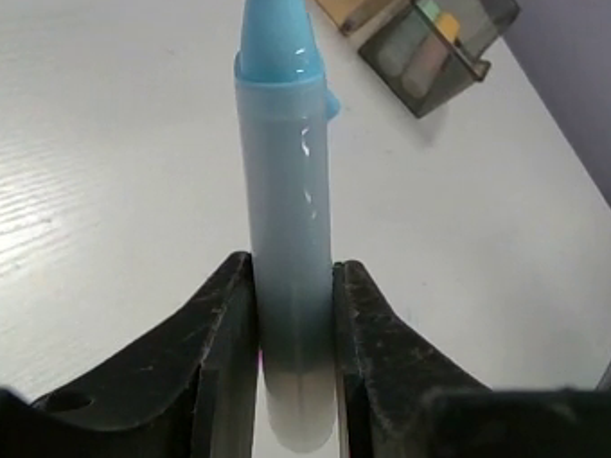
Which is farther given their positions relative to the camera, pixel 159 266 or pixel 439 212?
pixel 439 212

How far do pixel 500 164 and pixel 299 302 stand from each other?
0.51m

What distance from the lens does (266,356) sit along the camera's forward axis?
10.1 cm

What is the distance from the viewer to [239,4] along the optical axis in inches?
18.19

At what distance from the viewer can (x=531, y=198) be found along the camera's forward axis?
608 millimetres

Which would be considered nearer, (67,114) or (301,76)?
(301,76)

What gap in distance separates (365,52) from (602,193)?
0.39 metres

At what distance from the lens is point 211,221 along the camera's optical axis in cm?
37.0

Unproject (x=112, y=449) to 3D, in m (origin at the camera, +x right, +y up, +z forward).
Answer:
(-0.012, -0.013, 0.043)

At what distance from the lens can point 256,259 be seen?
122mm

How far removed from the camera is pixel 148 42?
1.295 ft

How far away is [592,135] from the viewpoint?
755 millimetres

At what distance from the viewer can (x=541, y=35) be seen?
74.8 centimetres

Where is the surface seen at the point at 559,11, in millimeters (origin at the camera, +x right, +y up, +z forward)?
(271, 231, 728)

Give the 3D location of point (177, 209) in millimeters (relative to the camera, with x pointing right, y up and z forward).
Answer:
(-65, 10, 360)

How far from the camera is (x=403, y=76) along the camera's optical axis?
0.53 meters

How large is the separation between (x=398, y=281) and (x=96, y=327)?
0.20 m

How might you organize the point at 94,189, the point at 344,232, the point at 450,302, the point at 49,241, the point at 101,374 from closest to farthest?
the point at 101,374 < the point at 49,241 < the point at 94,189 < the point at 344,232 < the point at 450,302

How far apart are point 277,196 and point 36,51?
277mm

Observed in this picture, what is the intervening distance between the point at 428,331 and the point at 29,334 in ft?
0.81

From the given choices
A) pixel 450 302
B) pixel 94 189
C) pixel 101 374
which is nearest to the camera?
pixel 101 374

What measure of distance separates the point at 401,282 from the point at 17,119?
0.25 m

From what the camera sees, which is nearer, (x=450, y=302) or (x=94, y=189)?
(x=94, y=189)
